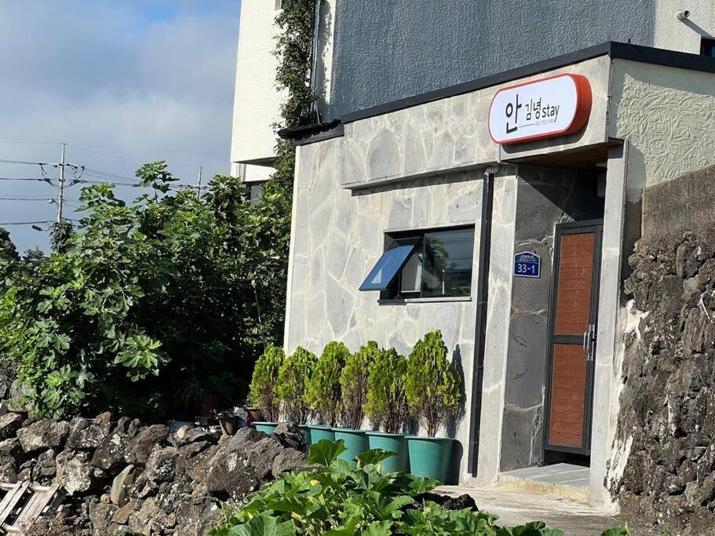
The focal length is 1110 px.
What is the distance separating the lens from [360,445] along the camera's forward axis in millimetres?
12547

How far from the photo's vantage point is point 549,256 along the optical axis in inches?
456

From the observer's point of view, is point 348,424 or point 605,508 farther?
point 348,424

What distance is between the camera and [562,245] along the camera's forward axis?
452 inches

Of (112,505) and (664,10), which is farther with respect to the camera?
(664,10)

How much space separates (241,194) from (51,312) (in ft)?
13.6

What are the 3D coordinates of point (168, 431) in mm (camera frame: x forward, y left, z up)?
(11789, 2017, -1741)

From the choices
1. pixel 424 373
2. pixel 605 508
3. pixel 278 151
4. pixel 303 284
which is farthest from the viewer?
pixel 278 151

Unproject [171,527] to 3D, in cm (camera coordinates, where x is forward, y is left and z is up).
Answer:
(1028, 173, -242)

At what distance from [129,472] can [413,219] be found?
4325 millimetres

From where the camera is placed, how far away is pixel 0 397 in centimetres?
2150

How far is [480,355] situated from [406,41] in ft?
30.7

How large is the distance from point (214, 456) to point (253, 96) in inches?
518

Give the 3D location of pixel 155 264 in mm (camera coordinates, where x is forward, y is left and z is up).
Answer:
(15945, 2910, 45)

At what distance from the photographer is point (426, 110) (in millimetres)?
12680

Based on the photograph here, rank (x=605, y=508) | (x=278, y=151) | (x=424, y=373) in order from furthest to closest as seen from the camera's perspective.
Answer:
(x=278, y=151) → (x=424, y=373) → (x=605, y=508)

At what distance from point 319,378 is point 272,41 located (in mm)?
9893

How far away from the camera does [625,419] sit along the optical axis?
9.58 meters

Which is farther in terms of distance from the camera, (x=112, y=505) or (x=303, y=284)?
(x=303, y=284)

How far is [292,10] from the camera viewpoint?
20.1m

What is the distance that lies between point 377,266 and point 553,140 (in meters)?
3.38

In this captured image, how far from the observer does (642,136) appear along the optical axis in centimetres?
1010

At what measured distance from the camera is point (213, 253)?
17.6 m
